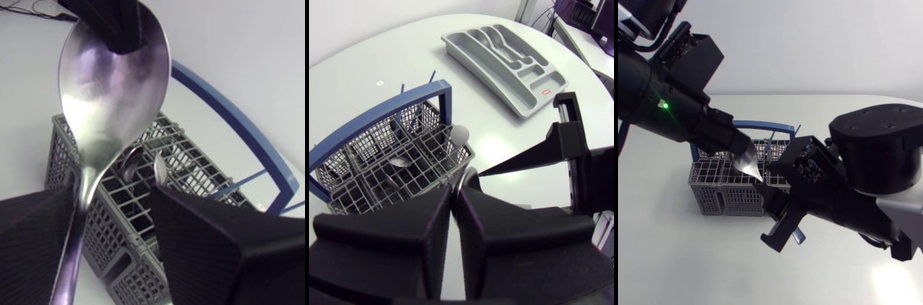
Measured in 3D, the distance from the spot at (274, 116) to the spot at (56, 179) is 61.6cm.
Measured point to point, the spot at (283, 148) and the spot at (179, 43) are 47.1cm apart.
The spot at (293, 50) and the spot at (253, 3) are 17.6cm apart.
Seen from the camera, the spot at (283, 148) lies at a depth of 69.1cm.
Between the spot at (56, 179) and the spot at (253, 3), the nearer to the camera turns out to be the spot at (56, 179).
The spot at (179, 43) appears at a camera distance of 82.9cm.
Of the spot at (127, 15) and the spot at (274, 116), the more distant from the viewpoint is the spot at (274, 116).
